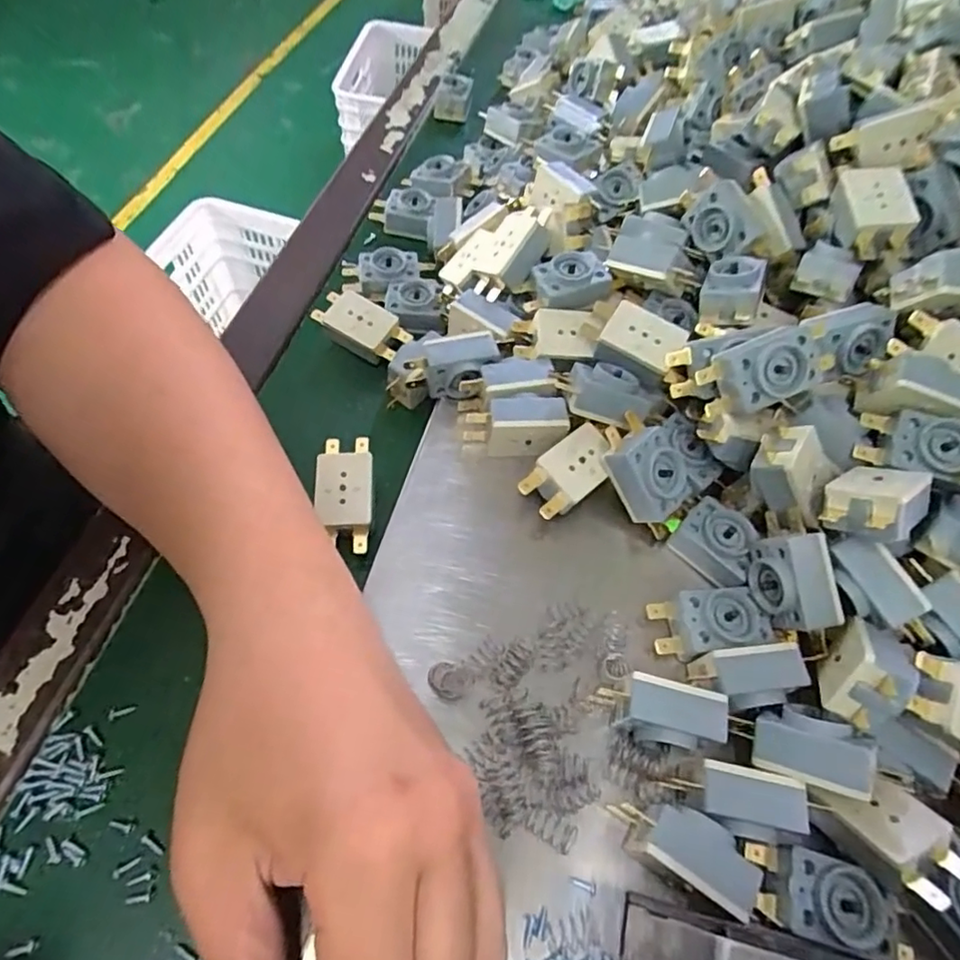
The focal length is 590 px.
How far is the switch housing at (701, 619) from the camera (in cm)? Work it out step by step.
Opposite edges: (654, 644), (769, 618)
True size ≈ 4.9 cm
Size in pixels = sqrt((769 - 654)^2 + (644 - 618)^2) = 118 px
Distance from the camera = focal length * true size / size in pixels = 590 * 4.9 / 118 = 24.5 cm
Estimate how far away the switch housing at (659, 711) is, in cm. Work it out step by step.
Opposite edges: (591, 699), (728, 736)
True size ≈ 5.4 cm
Size in pixels = sqrt((728 - 591)^2 + (736 - 699)^2) = 142 px
Distance from the camera = focal length * true size / size in pixels = 590 * 5.4 / 142 = 22.4 cm
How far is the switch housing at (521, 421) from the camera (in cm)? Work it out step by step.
Opposite edges: (458, 425), (571, 425)
True size ≈ 5.5 cm
Size in pixels = 571 - 458 = 113 px
Distance from the camera = focal length * true size / size in pixels = 590 * 5.5 / 113 = 28.7 cm
